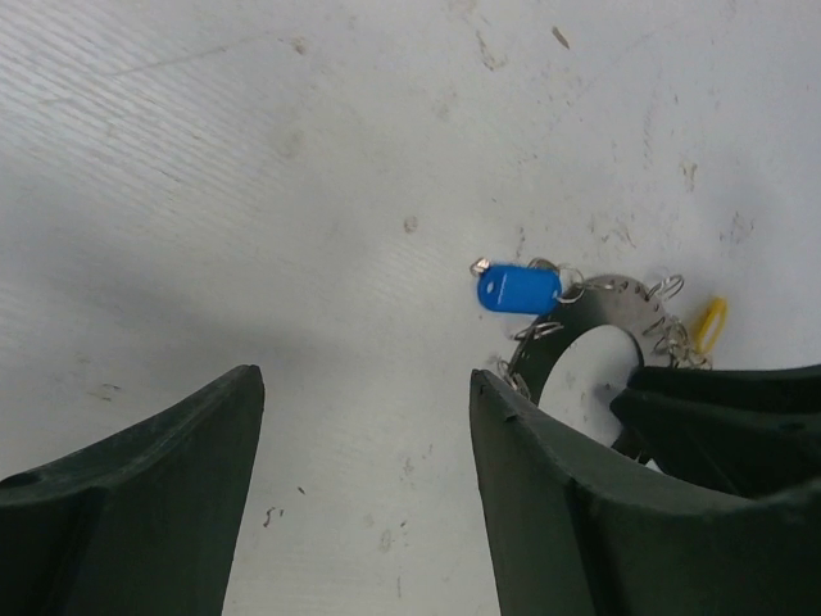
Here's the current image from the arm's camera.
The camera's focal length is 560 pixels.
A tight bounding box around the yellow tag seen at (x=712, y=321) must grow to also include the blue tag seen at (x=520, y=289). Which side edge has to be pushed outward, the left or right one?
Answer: left
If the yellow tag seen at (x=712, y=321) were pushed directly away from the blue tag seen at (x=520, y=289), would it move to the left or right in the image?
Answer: right
